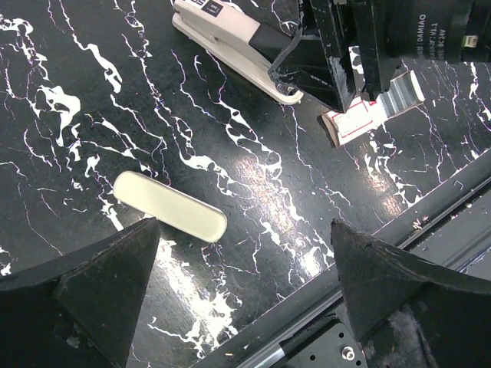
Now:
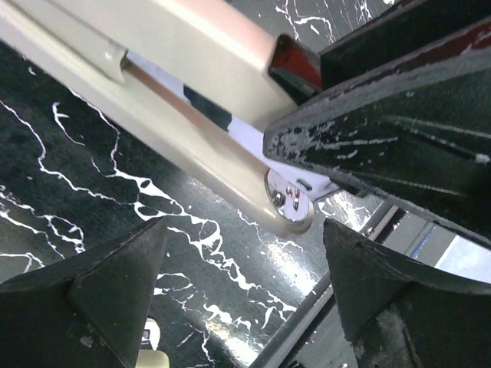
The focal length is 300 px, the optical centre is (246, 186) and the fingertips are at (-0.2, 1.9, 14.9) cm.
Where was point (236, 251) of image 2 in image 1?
[291, 183]
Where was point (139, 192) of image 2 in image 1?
[230, 118]
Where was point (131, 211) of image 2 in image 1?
[223, 129]
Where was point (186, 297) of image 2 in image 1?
[248, 206]
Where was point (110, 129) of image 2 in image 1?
[221, 75]
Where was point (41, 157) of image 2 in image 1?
[182, 83]
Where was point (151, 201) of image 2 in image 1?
[237, 126]
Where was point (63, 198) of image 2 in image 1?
[187, 109]
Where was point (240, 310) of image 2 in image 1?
[288, 236]
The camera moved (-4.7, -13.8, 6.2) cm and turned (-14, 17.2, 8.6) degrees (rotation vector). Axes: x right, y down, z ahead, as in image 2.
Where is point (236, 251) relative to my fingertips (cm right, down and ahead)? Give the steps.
In image 1: (291, 183)
Lens distortion: small
With the camera's turn undone = (291, 183) rotated by (14, -17.2, -8.6) degrees = (193, 108)
Disparity in y = 108 - 251 = -143 px
Pixels from centre = 108 - 186 = -78 px
Depth = (focal length * move down - pixels from centre * move ahead) / disparity = (300 * (-13.8) - (-78) * 6.2) / (-143) = (-4140 - (-483.6)) / (-143) = -3656.4 / (-143) = 25.6 cm
Right of the camera = (x - centre x) * depth / focal length = (236 - 246) * 25.6 / 300 = -0.9 cm
Down from the camera = (y - centre y) * depth / focal length = (251 - 186) * 25.6 / 300 = 5.5 cm
From the fingertips = (right, down, depth) - fingertips = (-0.9, 5.5, 25.6) - (-0.2, 1.9, 14.9) = (-0.7, 3.6, 10.7) cm
Is that point where the fingertips would close? no
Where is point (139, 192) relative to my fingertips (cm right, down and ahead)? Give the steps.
In image 1: (230, 118)
Lens distortion: small
With the camera's turn undone = (230, 118) rotated by (14, -17.2, -8.6) degrees = (111, 37)
Disparity in y = 37 - 192 = -155 px
Pixels from centre = 37 - 186 = -149 px
Depth = (focal length * move down - pixels from centre * move ahead) / disparity = (300 * (-13.8) - (-149) * 6.2) / (-155) = (-4140 - (-923.8)) / (-155) = -3216.2 / (-155) = 20.7 cm
Right of the camera = (x - centre x) * depth / focal length = (139 - 246) * 20.7 / 300 = -7.4 cm
Down from the camera = (y - centre y) * depth / focal length = (192 - 186) * 20.7 / 300 = 0.4 cm
From the fingertips = (right, down, depth) - fingertips = (-7.4, 0.4, 20.7) - (-0.2, 1.9, 14.9) = (-7.2, -1.5, 5.8) cm
Is that point where the fingertips would close? no
